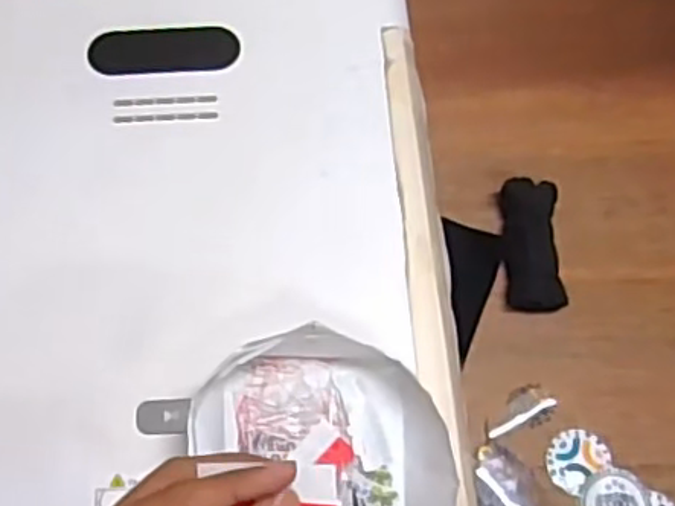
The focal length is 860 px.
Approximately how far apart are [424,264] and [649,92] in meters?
0.453

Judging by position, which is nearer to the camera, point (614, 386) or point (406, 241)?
point (406, 241)

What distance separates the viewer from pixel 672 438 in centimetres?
78.6

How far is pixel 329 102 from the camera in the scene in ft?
2.264

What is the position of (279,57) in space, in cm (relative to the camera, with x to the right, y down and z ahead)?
(-4.9, -15.7, 70.4)

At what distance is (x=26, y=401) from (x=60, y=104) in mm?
242

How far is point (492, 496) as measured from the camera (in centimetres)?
74.6

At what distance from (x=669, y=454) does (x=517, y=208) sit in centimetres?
25.4

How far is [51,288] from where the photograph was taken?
2.009 feet

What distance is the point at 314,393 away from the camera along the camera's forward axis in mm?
593

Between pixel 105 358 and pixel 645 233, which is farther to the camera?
pixel 645 233

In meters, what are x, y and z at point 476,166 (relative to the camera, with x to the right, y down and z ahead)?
(0.134, -0.085, 0.903)

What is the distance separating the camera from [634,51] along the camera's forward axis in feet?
3.324

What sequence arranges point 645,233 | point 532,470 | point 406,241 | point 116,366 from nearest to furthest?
point 116,366, point 406,241, point 532,470, point 645,233

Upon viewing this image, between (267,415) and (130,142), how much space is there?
24.4 cm

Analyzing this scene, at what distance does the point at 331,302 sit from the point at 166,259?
12.6cm

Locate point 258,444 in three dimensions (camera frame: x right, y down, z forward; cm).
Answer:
(-5.4, 12.9, 57.3)

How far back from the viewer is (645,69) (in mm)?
1003

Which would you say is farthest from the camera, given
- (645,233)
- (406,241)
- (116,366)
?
(645,233)

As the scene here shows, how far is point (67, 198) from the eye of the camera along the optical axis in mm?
643

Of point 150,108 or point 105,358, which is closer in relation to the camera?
point 105,358

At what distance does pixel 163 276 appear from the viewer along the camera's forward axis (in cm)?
62.7

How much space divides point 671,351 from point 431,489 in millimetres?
367
